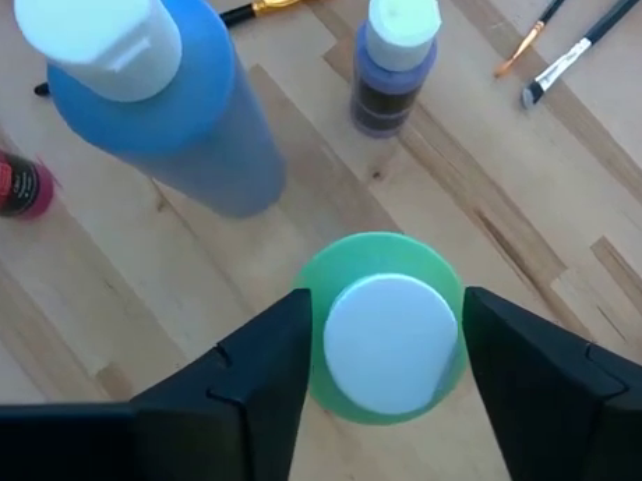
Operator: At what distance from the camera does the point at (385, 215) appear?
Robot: Close to 9.9 inches.
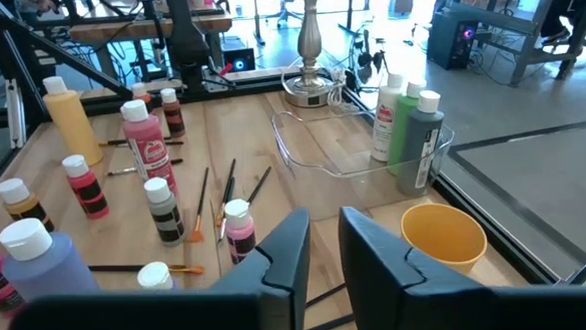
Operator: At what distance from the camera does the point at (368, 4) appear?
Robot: Close to 189.0 inches.
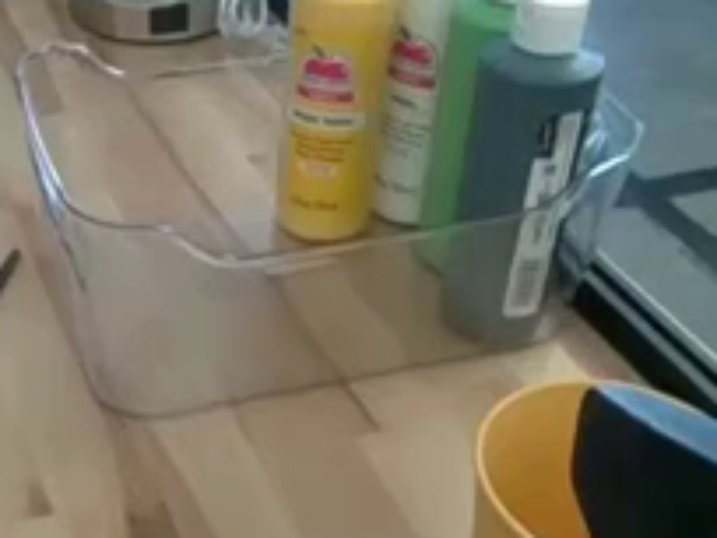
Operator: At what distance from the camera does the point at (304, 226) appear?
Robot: Close to 23.5 inches.
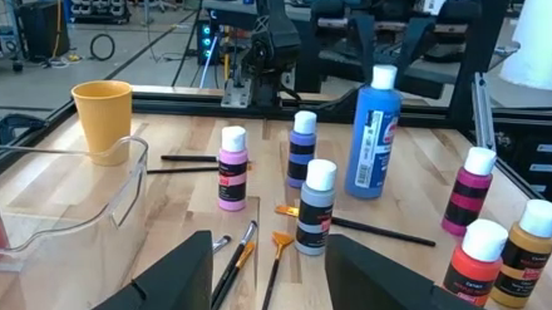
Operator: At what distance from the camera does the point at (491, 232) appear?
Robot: Close to 12.4 inches.
